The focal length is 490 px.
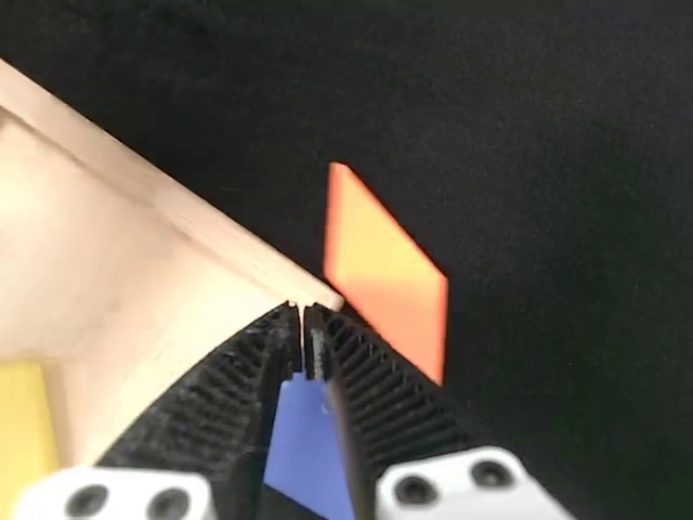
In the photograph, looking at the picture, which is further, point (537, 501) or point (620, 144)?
point (620, 144)

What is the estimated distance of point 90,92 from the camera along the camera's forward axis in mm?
149

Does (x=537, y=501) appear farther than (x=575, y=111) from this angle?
No

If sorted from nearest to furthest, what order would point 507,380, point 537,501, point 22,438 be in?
point 537,501 < point 22,438 < point 507,380

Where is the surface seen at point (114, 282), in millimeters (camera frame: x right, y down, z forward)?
(-67, 9, 147)

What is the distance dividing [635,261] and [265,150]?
131 mm

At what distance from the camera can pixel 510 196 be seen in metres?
0.17

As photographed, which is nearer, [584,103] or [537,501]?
[537,501]

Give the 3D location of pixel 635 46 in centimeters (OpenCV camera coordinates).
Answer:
(10.3, -7.2, 17.3)

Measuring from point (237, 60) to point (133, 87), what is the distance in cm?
3.3

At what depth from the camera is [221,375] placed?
0.10 m

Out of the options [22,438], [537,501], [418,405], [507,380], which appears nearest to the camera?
[537,501]

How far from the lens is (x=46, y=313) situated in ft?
0.47

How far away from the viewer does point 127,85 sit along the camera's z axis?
0.15m

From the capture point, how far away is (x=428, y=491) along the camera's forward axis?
7.5 centimetres

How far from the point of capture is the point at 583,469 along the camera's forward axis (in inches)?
6.52

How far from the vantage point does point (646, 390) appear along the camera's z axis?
0.17 m

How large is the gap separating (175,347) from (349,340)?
0.06 metres

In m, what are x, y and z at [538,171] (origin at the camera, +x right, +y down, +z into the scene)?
(0.067, -0.027, 0.166)

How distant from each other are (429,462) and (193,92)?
0.12 metres

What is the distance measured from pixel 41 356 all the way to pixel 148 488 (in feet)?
0.30

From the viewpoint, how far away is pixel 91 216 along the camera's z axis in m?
0.15

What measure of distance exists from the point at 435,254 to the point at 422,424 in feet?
0.26
